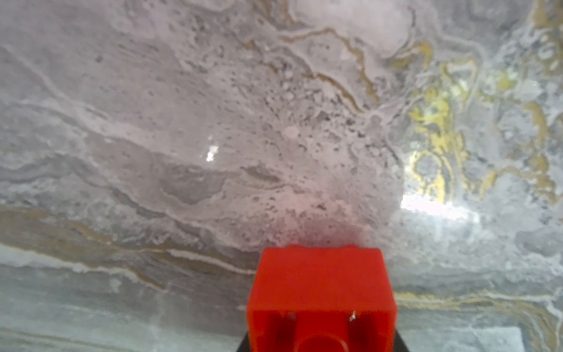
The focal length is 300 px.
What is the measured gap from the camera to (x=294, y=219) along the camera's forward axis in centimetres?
8.5

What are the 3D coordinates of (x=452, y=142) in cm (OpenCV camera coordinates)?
(4.4, -0.8, 7.1)

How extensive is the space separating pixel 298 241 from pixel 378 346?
0.106 ft

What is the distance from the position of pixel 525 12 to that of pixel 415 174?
0.139ft

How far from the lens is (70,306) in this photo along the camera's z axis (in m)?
0.106

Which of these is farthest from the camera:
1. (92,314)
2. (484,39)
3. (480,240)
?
(92,314)

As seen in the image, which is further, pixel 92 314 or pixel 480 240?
pixel 92 314

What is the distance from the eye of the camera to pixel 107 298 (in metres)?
0.103

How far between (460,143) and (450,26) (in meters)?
0.027

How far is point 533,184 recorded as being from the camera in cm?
7.3

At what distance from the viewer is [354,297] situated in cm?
6.7

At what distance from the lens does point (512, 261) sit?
8.3 centimetres

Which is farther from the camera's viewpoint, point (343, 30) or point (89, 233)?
point (89, 233)

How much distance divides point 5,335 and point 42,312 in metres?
0.018

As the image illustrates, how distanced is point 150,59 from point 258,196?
4.0 centimetres

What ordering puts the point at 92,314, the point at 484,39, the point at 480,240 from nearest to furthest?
the point at 484,39
the point at 480,240
the point at 92,314

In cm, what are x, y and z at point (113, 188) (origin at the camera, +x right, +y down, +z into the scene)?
(-4.4, 0.3, 8.7)

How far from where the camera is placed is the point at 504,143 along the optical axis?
7.0 cm

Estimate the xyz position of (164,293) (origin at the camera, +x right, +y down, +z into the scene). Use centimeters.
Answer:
(-3.5, 3.3, 10.0)

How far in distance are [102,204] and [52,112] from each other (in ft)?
0.081

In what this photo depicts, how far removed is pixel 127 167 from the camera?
0.277 feet

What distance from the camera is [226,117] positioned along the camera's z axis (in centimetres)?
7.6

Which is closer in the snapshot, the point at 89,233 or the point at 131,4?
the point at 131,4
